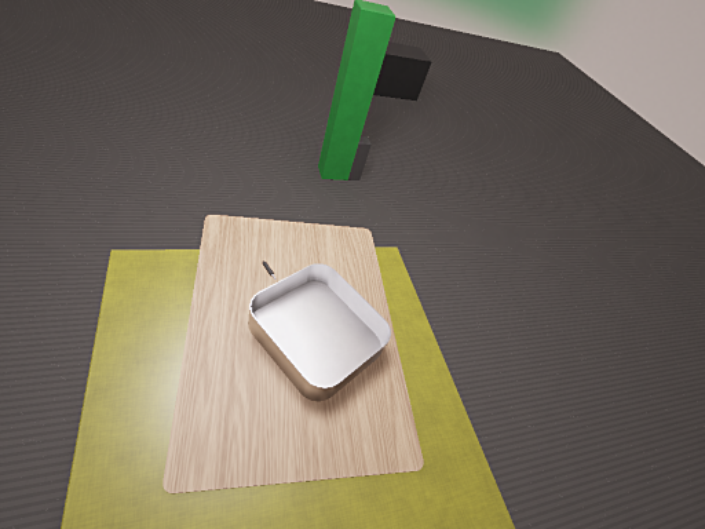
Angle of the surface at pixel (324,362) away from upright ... 90°
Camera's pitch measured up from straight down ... 44°
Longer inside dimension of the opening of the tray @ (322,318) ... 22 cm
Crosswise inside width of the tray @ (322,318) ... 19 cm
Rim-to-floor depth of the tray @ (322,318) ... 6 cm
